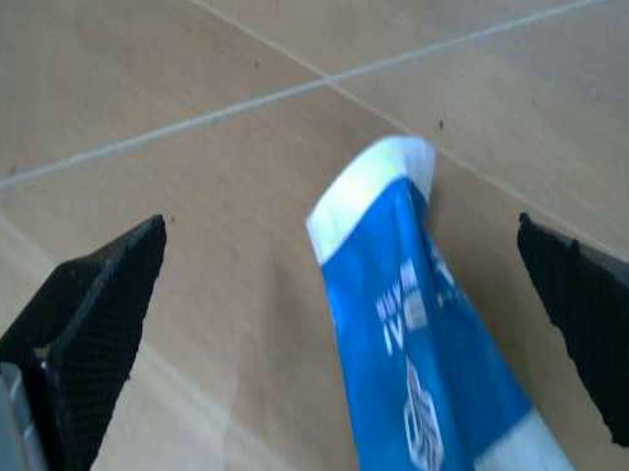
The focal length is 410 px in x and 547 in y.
**For the log: distance between the spot at column 43, row 121 and the spot at column 13, row 373 (centimeters)?**
21.1 cm

**Could you estimate how far the spot at column 422, row 413 is from the camera (centimeters)?**
12.7 cm

**If I'm looking through this camera, how far away is the spot at column 55, row 102 (centimeters)?**
23.3 cm

**If I'm looking through this camera, how far away is the spot at column 582, row 315 (centimeters)?**
9.6 cm

**Estimate the real-world distance between the spot at column 604, row 46 and the spot at column 422, row 413. Measure in centimeters.**
21.1 cm

**Of the two, the spot at column 498, row 288 and the spot at column 604, row 46, which one is farther back?**
The spot at column 604, row 46

**Am I right that the spot at column 43, row 121 is closer to the camera than the spot at column 13, row 373, or not? Reply YES or NO.**
NO

